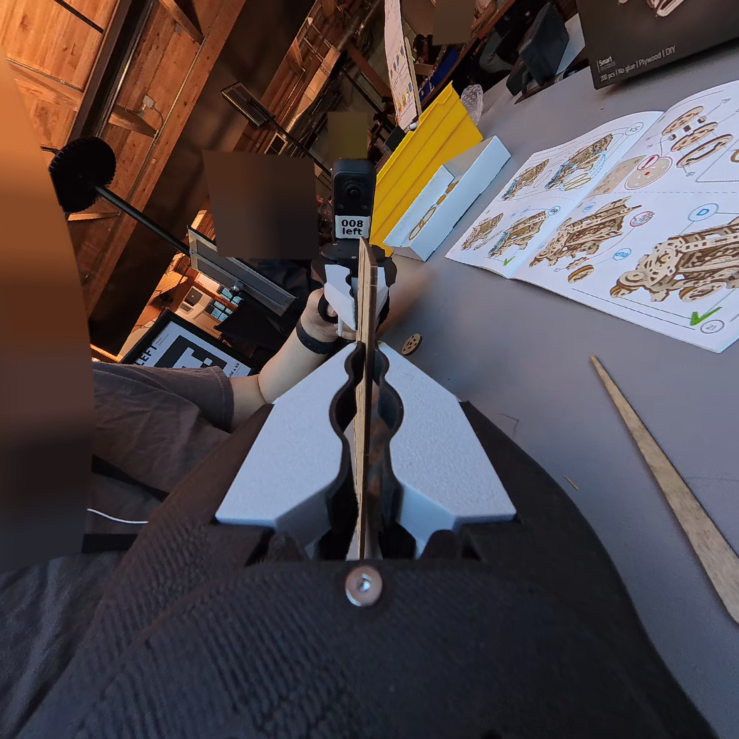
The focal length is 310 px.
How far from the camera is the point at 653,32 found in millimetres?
222

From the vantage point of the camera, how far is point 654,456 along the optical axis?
0.11 metres

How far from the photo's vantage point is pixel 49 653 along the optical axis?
20.7cm

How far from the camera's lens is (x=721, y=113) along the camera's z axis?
169 mm

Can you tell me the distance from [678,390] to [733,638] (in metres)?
0.08

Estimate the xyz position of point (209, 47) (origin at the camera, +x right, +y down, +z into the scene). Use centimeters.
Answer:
(-196.6, -394.4, 380.3)

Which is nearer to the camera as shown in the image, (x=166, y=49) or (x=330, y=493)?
(x=330, y=493)

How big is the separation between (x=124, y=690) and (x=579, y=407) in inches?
6.73

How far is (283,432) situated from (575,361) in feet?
0.50

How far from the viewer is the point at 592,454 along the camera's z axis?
13.1 cm

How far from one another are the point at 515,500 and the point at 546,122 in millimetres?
479

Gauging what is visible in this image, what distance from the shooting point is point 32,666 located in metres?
0.20

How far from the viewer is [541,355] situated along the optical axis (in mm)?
182

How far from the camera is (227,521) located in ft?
0.21

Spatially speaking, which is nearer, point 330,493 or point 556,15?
point 330,493

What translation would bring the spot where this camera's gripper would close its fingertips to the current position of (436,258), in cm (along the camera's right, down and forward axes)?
(9.1, -13.5, 26.1)

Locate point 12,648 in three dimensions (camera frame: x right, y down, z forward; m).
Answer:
(-0.231, 0.181, 0.201)

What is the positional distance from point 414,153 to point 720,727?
0.66 metres

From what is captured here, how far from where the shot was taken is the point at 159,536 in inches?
2.39

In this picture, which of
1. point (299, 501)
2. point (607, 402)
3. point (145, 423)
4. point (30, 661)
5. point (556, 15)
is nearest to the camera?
point (299, 501)

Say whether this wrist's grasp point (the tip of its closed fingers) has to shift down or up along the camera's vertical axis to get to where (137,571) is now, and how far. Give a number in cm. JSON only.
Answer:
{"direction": "down", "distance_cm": 4.9}

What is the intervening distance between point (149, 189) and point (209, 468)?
234.43 inches

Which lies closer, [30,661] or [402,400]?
[402,400]

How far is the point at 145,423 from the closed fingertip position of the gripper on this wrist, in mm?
346

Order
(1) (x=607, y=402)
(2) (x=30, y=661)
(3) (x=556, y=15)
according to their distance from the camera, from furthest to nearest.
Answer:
(3) (x=556, y=15), (2) (x=30, y=661), (1) (x=607, y=402)

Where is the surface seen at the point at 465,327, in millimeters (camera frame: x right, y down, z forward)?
(81, -35, 263)

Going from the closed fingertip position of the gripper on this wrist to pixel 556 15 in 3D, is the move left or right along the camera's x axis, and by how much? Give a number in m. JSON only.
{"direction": "right", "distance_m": 0.283}
